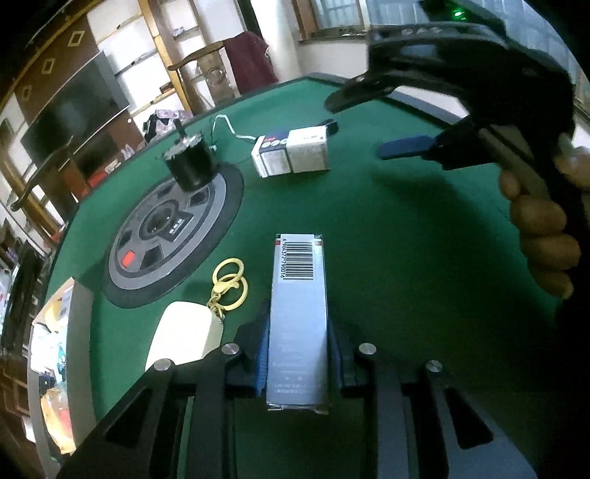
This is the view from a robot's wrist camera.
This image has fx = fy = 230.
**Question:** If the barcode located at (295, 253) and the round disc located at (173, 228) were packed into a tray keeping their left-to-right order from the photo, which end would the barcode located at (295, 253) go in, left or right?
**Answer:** right

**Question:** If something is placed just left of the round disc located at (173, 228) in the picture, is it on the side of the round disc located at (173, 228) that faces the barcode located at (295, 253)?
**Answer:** no

